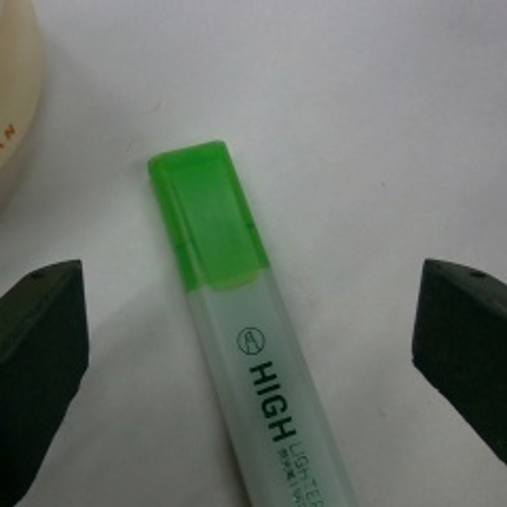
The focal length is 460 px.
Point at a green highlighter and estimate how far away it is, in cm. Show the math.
Position in the image: (279, 429)
Endpoints: (204, 349), (285, 319)
Size in pixels = √((285 − 204)² + (349 − 319)²) = 86 px
True size ≈ 2.3 cm
Depth = focal length × true size / size in pixels = 460 × 2.3 / 86 = 12.3 cm
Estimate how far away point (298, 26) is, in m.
0.163
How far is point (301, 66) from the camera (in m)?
0.158
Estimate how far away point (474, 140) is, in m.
0.159
